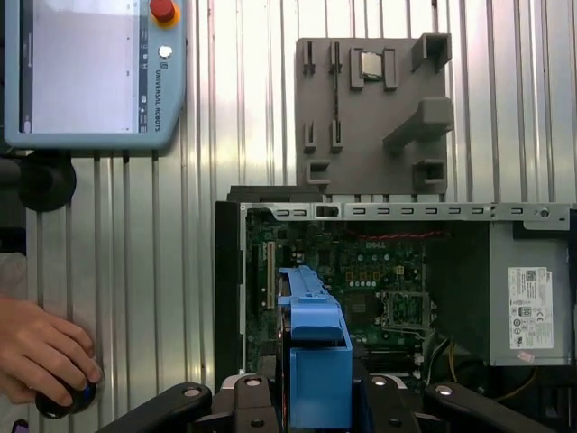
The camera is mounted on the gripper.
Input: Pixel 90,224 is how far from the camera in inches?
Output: 19.2
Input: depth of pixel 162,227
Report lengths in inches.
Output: 19.3
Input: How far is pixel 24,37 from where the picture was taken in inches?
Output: 18.0
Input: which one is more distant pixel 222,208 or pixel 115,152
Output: pixel 115,152
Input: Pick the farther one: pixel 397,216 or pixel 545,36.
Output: pixel 545,36
